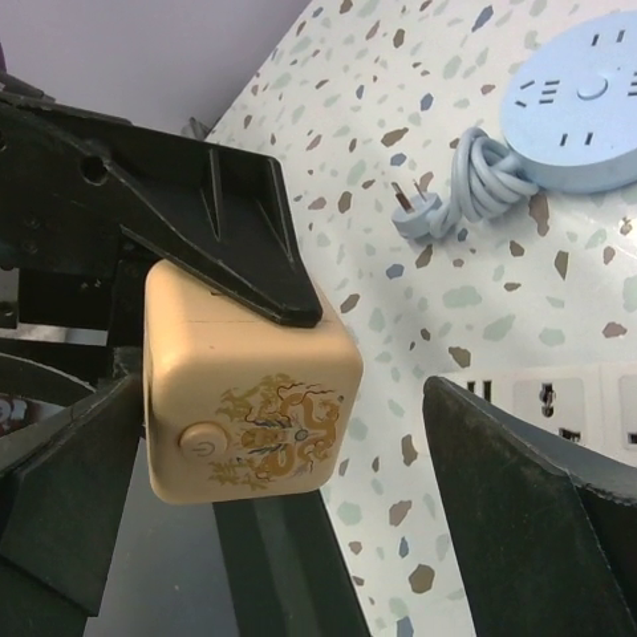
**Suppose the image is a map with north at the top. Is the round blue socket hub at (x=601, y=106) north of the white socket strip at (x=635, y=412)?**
yes

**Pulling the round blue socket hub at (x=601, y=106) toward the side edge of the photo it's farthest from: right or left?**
left

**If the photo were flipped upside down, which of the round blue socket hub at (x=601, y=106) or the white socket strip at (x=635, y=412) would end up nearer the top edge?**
the white socket strip

